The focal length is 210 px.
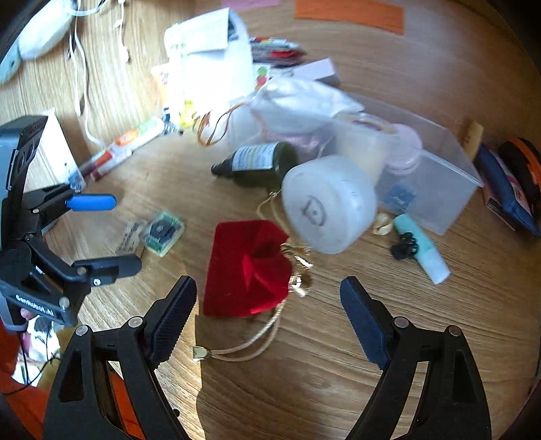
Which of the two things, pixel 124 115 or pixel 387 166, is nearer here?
pixel 387 166

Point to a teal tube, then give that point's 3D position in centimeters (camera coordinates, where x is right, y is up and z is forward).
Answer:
(423, 249), at (12.7, -2.0, 13.6)

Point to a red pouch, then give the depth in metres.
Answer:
(249, 267), 0.135 metres

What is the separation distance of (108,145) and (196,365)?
16.45 inches

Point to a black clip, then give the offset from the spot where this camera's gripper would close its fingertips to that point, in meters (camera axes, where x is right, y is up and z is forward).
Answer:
(404,245), offset (0.108, 0.020, 0.011)

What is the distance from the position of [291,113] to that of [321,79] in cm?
20.4

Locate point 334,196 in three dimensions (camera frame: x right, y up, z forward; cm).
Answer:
(3.9, 1.7, 11.8)

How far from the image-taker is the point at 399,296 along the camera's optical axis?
12.4cm

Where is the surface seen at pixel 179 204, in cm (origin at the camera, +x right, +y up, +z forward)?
(-8.9, 2.1, 19.8)

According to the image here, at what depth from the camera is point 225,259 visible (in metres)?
0.149

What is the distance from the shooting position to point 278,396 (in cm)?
8.7

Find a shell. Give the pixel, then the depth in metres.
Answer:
(384, 227), 0.150 metres

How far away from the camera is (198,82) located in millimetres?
321

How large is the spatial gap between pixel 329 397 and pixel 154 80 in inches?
21.62

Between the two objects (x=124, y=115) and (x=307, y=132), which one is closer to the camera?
(x=307, y=132)

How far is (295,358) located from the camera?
4.06 inches

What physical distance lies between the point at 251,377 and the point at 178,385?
0.148 ft

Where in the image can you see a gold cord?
(250, 349)

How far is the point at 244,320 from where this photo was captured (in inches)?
4.76

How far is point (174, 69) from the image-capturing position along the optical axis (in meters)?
0.288

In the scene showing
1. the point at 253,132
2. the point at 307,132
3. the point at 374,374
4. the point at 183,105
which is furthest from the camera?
the point at 183,105

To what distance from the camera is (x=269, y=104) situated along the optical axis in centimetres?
16.4
